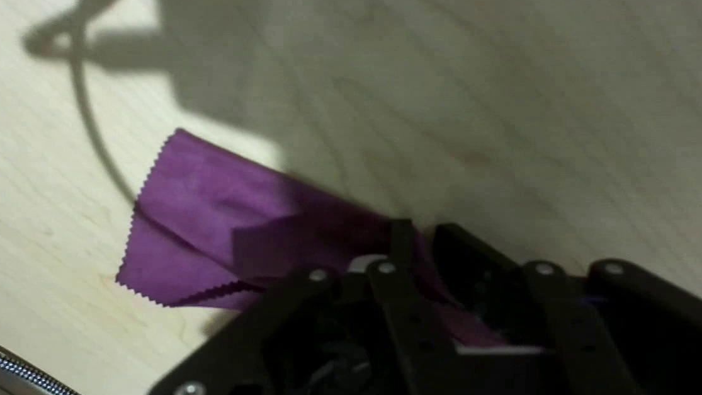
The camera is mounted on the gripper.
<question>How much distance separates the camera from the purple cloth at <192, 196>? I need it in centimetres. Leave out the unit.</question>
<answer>17.7</answer>
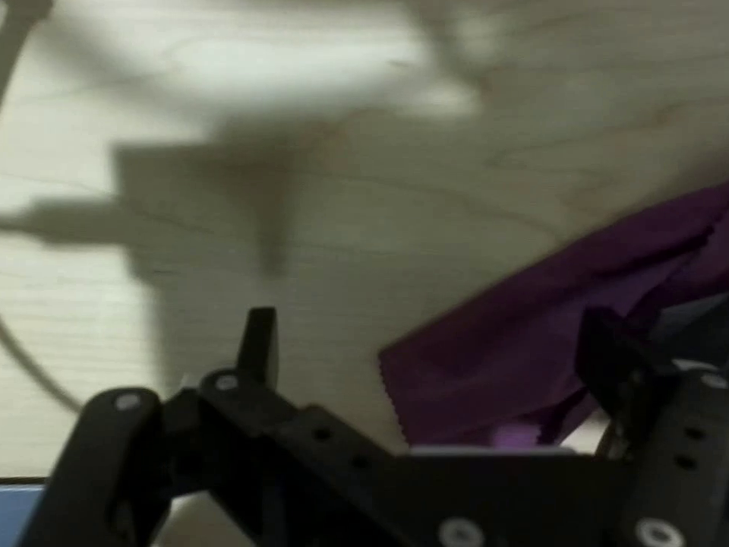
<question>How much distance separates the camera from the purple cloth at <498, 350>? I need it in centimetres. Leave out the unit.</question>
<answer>19.3</answer>
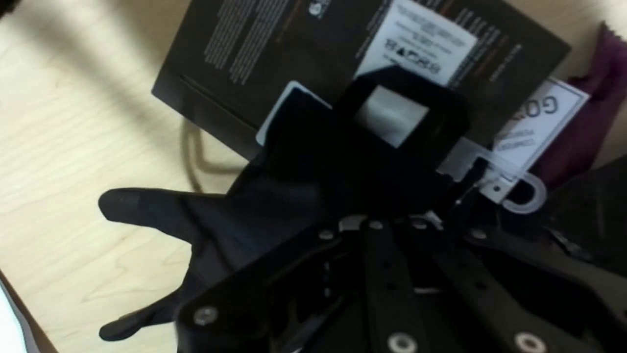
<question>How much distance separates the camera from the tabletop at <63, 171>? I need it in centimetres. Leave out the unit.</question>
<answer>22.0</answer>
